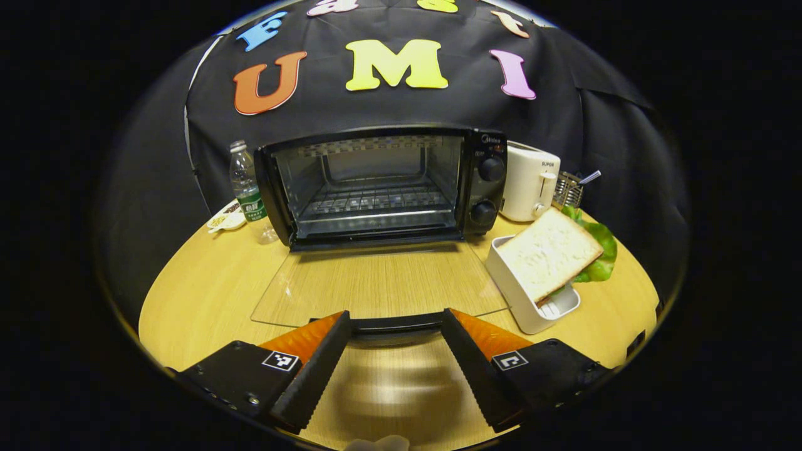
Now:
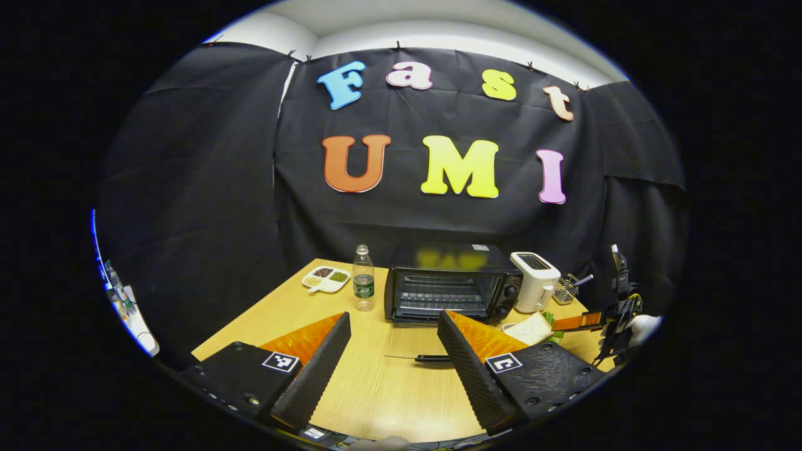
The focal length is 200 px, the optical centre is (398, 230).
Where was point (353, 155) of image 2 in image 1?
[264, 77]
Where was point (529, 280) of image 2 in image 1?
[516, 161]
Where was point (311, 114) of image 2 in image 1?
[225, 63]
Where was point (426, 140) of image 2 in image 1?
[349, 45]
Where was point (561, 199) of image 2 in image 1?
[531, 95]
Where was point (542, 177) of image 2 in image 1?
[501, 72]
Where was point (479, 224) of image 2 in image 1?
[429, 115]
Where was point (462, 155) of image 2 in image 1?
[396, 52]
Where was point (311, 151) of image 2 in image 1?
[222, 90]
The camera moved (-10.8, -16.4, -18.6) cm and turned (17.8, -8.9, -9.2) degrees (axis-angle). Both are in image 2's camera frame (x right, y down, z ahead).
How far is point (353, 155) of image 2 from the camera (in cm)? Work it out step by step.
In image 1: (264, 77)
Lens distortion: too large to triangulate
Depth by eye ≈ 79.9 cm
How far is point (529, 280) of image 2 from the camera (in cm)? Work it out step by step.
In image 1: (516, 161)
Lens distortion: too large to triangulate
Depth by eye ≈ 46.1 cm
